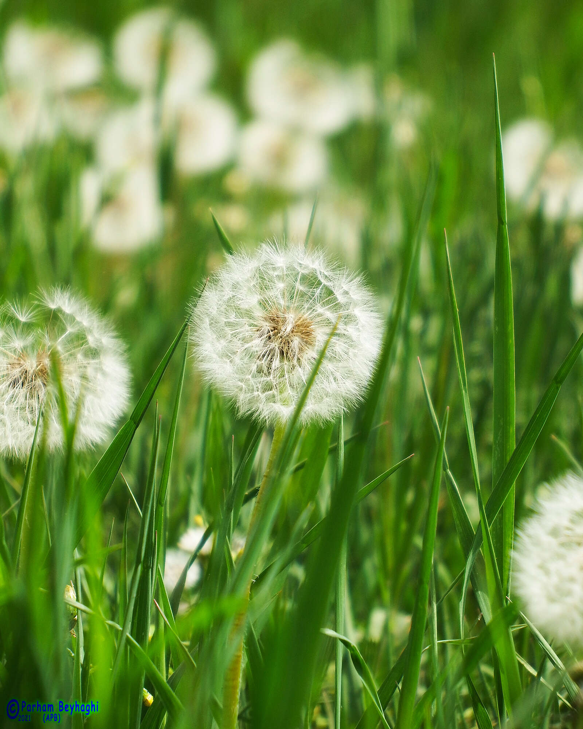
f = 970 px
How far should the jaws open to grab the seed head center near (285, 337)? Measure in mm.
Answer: 15 millimetres
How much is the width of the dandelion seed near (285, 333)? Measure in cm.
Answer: 4.5 centimetres
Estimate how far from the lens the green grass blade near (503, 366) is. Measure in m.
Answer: 0.212 metres
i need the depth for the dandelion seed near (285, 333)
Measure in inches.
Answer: 9.0 inches
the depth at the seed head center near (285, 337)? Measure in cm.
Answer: 22.9 centimetres
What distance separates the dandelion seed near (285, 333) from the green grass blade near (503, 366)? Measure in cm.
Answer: 5.1 centimetres
